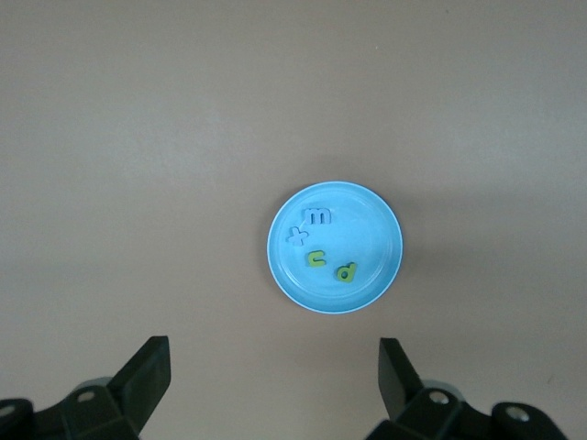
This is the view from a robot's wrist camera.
To point directly at the blue cross-shaped letter at x=298, y=236, which way does the arm need to shift in the wrist camera view, upward or downward?
Answer: up
In the photo, does the blue cross-shaped letter at x=298, y=236 appear to the left of the hand? True or false?
Answer: false
Relative to my fingertips, how far to the side is the small green letter at x=313, y=257, in cm?
Answer: right: 3.5 cm
